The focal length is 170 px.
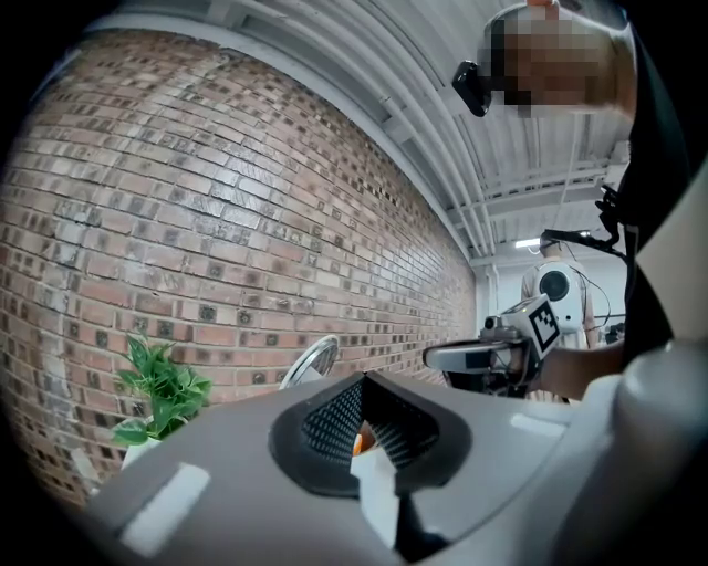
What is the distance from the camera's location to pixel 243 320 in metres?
0.439

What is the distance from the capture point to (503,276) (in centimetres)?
283.3

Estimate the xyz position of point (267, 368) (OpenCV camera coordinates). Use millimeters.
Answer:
(-291, 269, 467)

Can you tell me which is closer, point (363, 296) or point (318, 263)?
point (318, 263)

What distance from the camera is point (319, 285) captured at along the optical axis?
2.074 feet

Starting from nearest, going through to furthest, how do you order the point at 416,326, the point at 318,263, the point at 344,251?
the point at 318,263, the point at 344,251, the point at 416,326

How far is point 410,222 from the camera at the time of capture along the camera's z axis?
1221 mm

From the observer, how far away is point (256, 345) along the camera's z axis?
0.454 metres

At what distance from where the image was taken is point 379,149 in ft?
3.369

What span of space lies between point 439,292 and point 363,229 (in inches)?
43.36

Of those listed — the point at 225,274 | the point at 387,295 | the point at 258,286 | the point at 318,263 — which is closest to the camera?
the point at 225,274

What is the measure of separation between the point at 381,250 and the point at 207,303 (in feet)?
2.670

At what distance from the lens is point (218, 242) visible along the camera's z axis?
1.308ft

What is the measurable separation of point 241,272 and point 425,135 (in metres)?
1.916

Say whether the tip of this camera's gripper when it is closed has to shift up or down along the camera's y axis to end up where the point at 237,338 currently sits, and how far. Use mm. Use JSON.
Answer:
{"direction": "down", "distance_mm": 105}

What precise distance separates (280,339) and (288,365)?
0.096 m

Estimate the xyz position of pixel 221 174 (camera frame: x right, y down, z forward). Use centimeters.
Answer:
(-43.9, -36.1, 39.2)

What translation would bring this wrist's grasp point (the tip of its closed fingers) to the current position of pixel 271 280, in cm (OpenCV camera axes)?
(-28.7, -7.0, 39.8)

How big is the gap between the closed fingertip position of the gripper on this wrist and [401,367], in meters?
1.026

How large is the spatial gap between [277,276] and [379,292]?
53.2cm

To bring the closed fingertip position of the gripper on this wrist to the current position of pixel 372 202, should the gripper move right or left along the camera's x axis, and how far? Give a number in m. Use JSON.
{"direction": "right", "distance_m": 0.077}

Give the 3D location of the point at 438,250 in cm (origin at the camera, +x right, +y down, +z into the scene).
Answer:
(83.7, -36.2, 160.6)

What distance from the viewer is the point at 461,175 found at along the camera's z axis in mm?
1656

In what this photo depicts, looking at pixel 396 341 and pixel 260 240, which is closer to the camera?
pixel 260 240

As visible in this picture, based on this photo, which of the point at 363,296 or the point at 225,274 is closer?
the point at 225,274

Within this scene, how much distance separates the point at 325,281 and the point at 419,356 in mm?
963

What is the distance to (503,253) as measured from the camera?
2.498m
